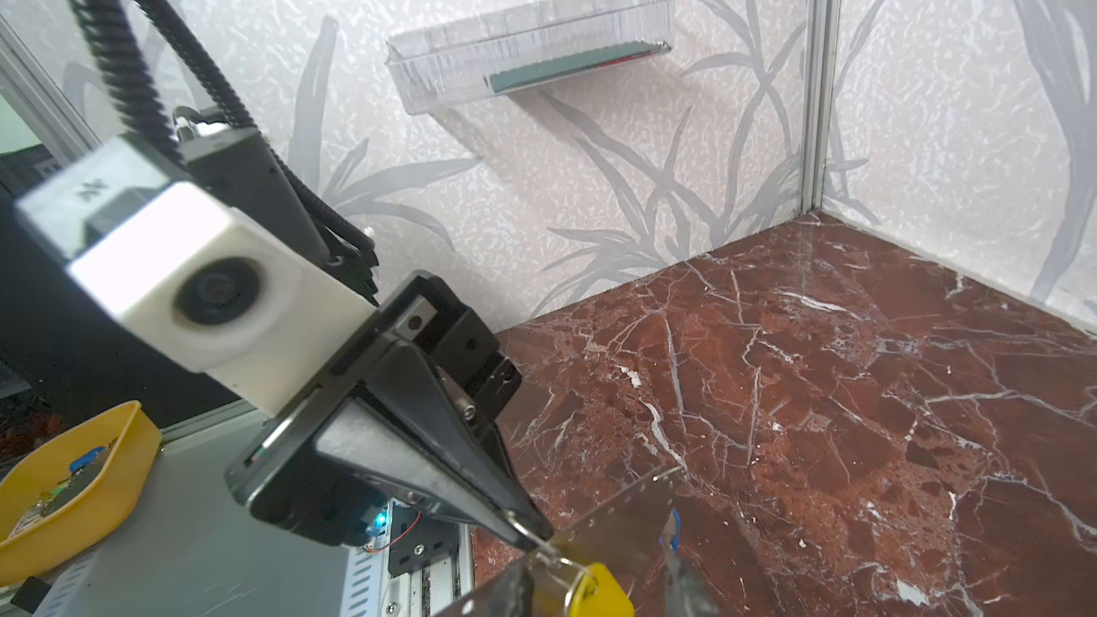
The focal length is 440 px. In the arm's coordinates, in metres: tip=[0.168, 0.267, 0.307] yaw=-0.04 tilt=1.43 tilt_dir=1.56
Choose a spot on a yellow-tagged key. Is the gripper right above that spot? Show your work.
Yellow-tagged key: at (602, 610)
Going straight down, the gripper lands: below the picture
Offset right in the picture ≈ -0.006 m
Offset up in the picture ≈ 0.016 m
Picture right, in the arm's axes = (cos(yaw), sin(yaw)) = (cos(-0.04), sin(-0.04)) = (0.999, -0.040)
Picture up, in the arm's axes = (-sin(yaw), cos(yaw)) = (0.040, 0.999)
Move = offset right · picture right + offset up · picture up = -0.006 · (0.999, -0.040) + 0.016 · (0.040, 0.999) = (-0.005, 0.016) m
Goal = tip + move = (0.168, 0.267) + (-0.005, 0.016) = (0.163, 0.283) m
Length of the move = √((-0.005)² + 0.016²) = 0.017 m
Lined up (within 0.02 m)? 0.017 < 0.02, so yes
